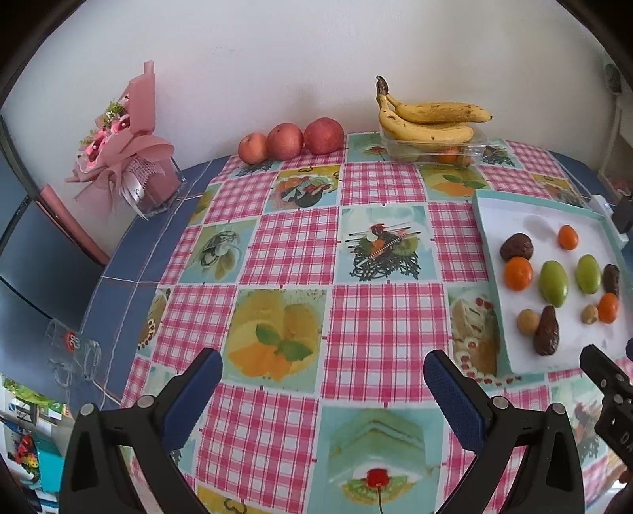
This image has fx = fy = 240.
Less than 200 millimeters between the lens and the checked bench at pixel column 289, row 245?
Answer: Nope.
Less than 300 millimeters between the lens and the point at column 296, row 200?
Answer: Nope.
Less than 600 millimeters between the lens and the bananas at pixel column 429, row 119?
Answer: Yep.
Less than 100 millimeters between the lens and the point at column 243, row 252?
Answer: Nope.
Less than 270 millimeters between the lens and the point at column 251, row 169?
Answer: Nope.
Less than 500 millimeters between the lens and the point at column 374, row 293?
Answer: Yep.
